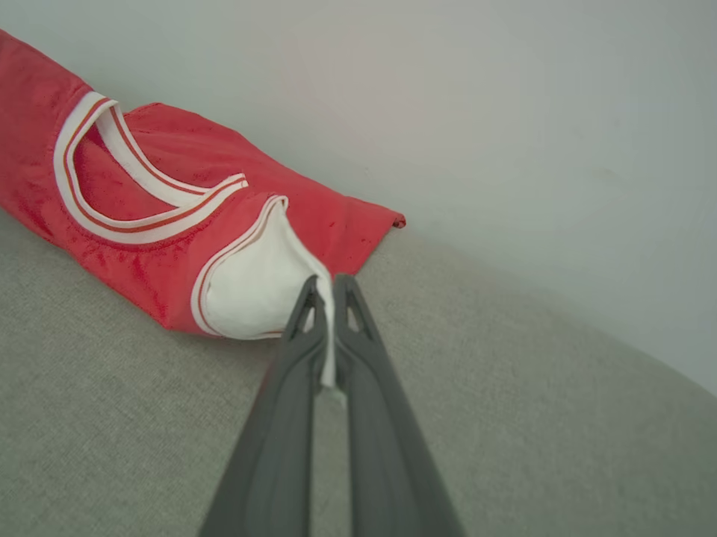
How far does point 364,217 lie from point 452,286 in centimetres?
10.4

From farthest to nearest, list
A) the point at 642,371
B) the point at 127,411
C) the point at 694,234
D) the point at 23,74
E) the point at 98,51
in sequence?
the point at 98,51, the point at 694,234, the point at 642,371, the point at 23,74, the point at 127,411

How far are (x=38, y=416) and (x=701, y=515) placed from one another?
1.359 ft

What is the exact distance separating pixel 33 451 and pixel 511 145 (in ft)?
1.674

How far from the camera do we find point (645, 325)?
51.8cm

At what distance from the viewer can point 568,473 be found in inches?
9.30

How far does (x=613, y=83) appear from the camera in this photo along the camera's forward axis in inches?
14.82

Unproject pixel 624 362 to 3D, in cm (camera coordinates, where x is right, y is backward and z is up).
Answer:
(23.3, -33.3, -8.2)

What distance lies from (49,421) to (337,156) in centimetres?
47.7

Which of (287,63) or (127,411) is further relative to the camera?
(287,63)

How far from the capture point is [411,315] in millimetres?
291

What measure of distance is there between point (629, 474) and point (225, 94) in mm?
666

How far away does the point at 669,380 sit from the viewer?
1.112ft

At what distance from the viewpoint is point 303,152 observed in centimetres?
57.7

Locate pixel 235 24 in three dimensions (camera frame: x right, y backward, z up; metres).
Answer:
(-0.175, -0.496, 0.351)

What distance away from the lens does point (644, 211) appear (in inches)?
17.13

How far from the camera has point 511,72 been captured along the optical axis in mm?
405

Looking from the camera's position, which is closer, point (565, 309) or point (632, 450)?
point (632, 450)

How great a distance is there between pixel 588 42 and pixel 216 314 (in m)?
0.431

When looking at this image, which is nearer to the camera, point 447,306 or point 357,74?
point 447,306

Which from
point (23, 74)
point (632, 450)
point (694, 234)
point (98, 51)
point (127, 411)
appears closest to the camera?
point (127, 411)

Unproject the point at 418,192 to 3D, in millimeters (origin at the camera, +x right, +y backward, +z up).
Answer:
(86, -539, 112)

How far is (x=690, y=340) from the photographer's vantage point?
19.78 inches
